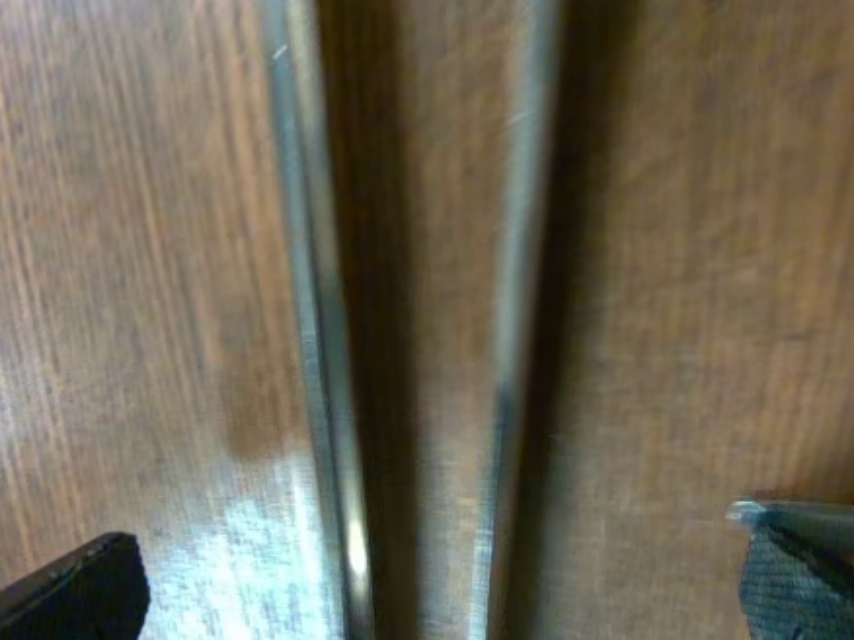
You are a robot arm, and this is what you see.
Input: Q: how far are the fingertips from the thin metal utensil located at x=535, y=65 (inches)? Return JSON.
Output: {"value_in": 2.8}
